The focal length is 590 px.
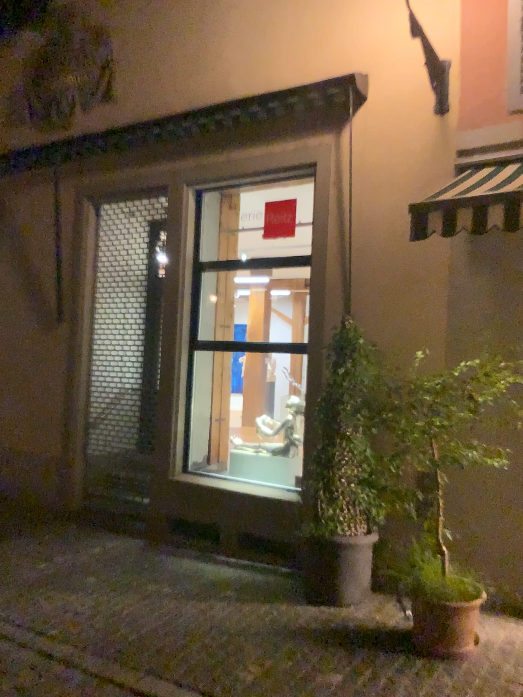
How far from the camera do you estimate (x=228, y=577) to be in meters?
4.84

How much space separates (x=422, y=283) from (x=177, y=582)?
3145 mm

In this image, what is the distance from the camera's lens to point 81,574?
498 cm

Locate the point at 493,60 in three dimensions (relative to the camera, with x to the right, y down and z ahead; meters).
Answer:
(1.74, -2.10, 4.38)

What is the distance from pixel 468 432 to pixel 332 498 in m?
1.27

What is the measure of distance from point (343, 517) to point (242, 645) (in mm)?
1205

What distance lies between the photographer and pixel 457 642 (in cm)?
352

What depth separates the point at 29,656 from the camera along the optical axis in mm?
3596

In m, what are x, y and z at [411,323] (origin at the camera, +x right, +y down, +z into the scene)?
(1.24, -0.14, 4.82)

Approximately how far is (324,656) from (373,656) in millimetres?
299

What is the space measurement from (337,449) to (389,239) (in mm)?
1827

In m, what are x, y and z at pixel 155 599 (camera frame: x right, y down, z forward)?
(-0.80, 1.96, 4.46)

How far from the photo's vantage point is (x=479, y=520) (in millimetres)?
4438

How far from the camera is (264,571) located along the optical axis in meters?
4.94

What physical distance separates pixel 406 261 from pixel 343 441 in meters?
1.58

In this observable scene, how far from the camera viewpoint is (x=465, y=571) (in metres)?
4.44

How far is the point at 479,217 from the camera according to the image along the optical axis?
10.6 ft

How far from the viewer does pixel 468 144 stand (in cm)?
469
